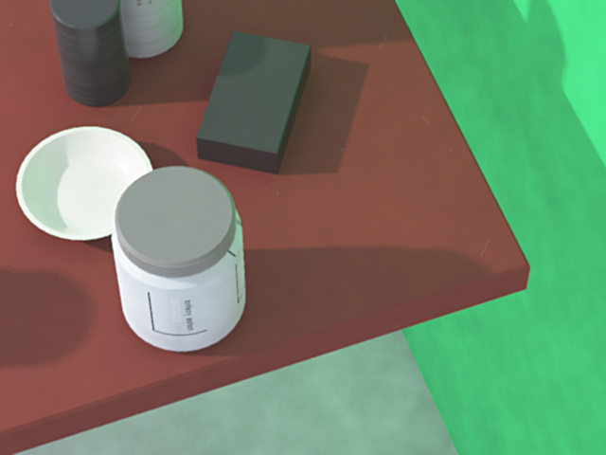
**Question:** Can you estimate how far the bowl at (79, 181) is from the jar at (179, 258)?
[A] 32.5 centimetres
[B] 16.1 centimetres
**Answer:** B

**Question:** The point at (368, 343) and the bowl at (79, 181): which one is nearer to the camera?
[A] the bowl at (79, 181)
[B] the point at (368, 343)
**Answer:** A

**Question:** How far are the point at (273, 109) and the box at (254, 102) from each other? Measure in cm.
**Answer:** 1.3 centimetres

**Question:** please estimate depth for the jar at (179, 258)
[A] 60.3 centimetres
[B] 102.2 centimetres
**Answer:** B

**Question:** Give me the range from the camera to the box at (254, 102).
[A] 63.8 centimetres
[B] 116.7 centimetres
[C] 213.7 centimetres
**Answer:** B

**Question:** farther from camera: the point at (220, 393) than the point at (229, 265)?
[A] Yes
[B] No
**Answer:** A

**Question:** In this picture, how far from the camera is the cylinder at (92, 49)?
[A] 516.2 centimetres
[B] 243.3 centimetres
[C] 1095.5 centimetres
[D] 114.6 centimetres
**Answer:** D

**Question:** The point at (273, 109) — depth?
[A] 188.8 centimetres
[B] 116.5 centimetres
[C] 306.2 centimetres
[D] 496.6 centimetres
**Answer:** B

